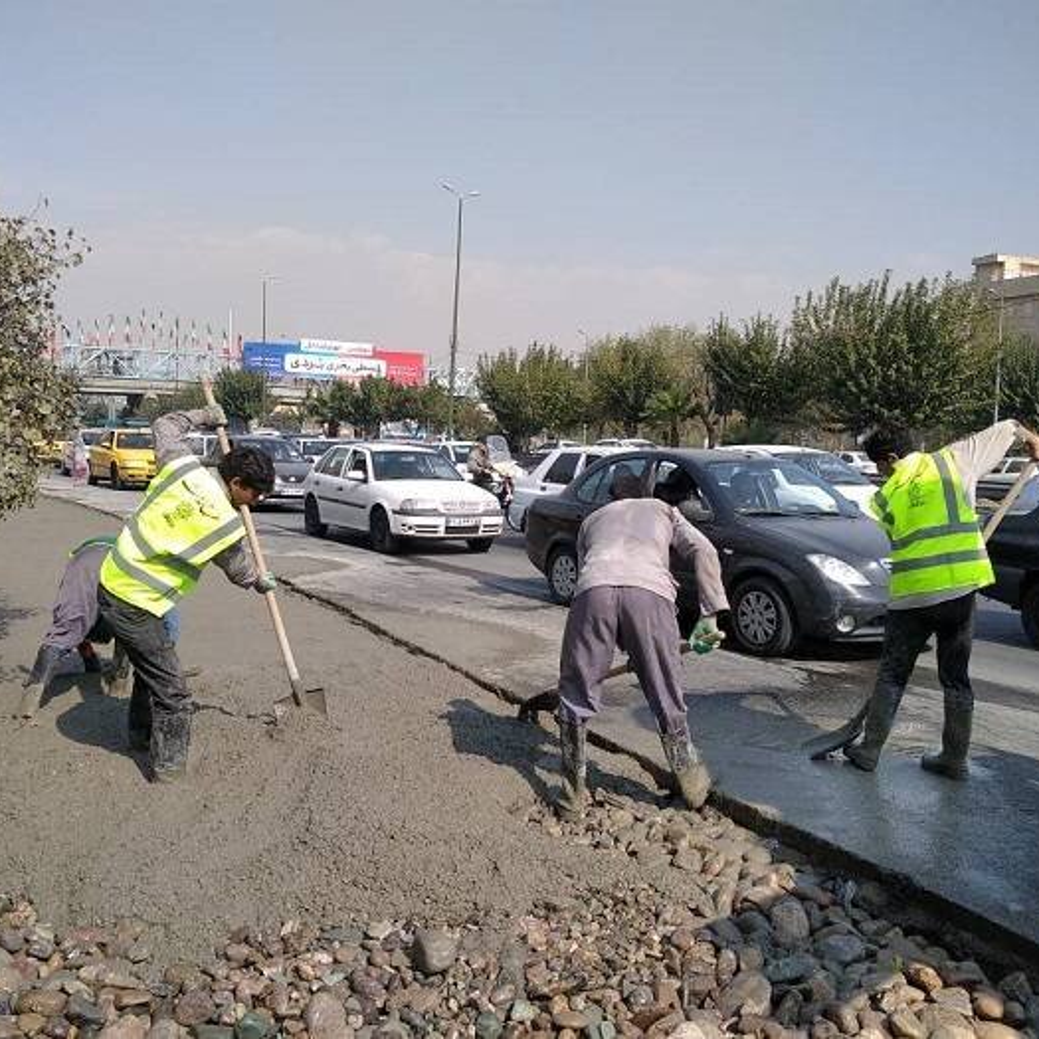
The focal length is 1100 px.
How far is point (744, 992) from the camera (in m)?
3.50
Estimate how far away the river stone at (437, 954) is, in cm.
371.9
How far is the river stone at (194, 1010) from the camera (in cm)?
354.1
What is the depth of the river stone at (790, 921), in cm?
391.0
